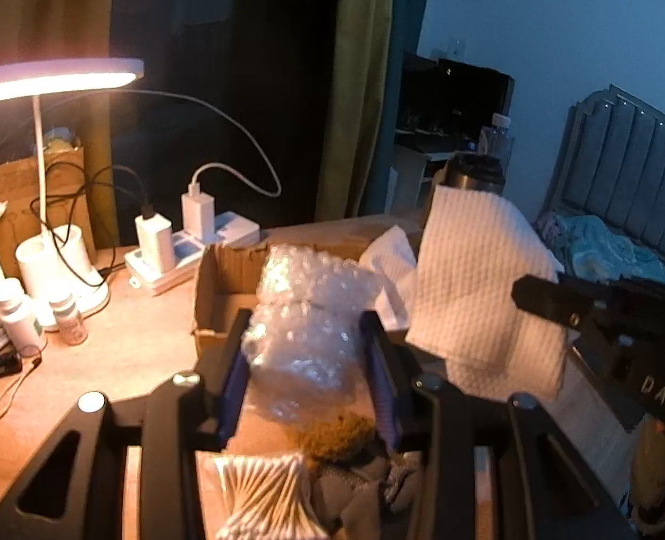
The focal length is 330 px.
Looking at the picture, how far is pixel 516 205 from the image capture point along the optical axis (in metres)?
1.89

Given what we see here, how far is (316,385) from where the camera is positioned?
9.7cm

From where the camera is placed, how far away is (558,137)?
5.039 feet

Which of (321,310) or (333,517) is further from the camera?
(333,517)

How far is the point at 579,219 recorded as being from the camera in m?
1.46

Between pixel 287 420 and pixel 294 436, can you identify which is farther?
pixel 294 436

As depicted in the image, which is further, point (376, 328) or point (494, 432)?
point (376, 328)

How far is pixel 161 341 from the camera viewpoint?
0.29 metres

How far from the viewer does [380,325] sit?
0.368ft

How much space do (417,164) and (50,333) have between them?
1210 millimetres

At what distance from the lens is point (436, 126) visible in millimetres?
1641

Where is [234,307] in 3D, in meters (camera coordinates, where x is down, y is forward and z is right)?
(0.042, 0.343, -0.106)

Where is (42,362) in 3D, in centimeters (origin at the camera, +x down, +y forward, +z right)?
(10.4, 22.0, -28.5)

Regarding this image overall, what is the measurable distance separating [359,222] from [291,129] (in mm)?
556

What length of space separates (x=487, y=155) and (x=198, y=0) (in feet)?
2.40

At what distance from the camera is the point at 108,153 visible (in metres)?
0.38

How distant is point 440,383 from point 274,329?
0.172ft

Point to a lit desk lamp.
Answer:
(42, 79)
